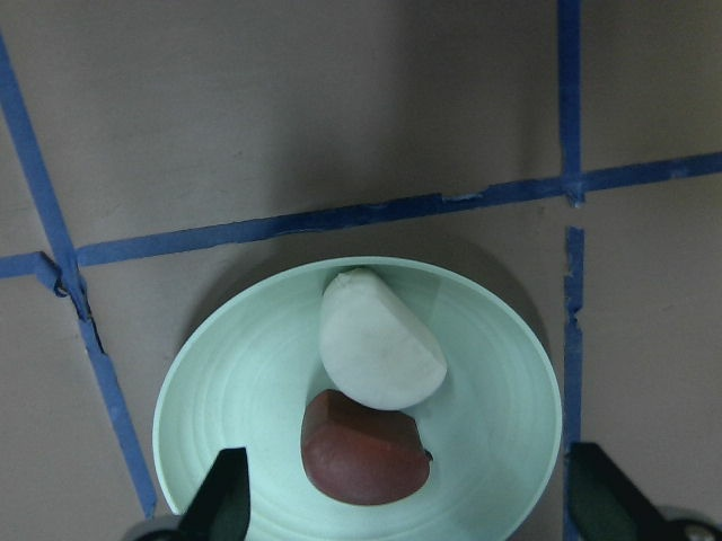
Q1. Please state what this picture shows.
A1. The picture shows a pale green dish holding one white object and one reddish-brown object, set on a surface marked with blue tape, with dark gripper fingers at the lower edge.

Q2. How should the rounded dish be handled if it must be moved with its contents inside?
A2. Keep it level and move it slowly.

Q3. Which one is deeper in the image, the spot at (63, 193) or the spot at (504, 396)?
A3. The spot at (504, 396) is the farther one.

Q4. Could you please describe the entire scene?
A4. A pale green, rounded dish rests on a dull greyish-brown surface and contains a white, smooth object and a reddish-brown object beside it. Strips of blue tape cross the surface and divide it into sections. Two dark gripper fingers are visible at the bottom edge of the view.

